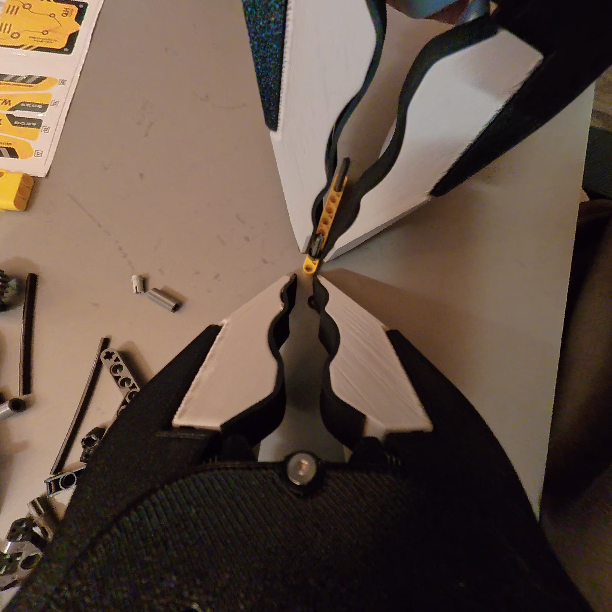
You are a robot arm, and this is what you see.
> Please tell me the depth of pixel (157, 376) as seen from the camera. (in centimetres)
7.6 cm.
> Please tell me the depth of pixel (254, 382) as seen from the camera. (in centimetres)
7.5 cm.
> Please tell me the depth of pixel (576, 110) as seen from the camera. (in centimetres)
19.9 cm.
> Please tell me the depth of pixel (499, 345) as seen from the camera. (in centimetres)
15.3 cm.
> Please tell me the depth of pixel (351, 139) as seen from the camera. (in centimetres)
18.0 cm.
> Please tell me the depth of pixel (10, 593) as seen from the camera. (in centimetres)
10.7 cm.
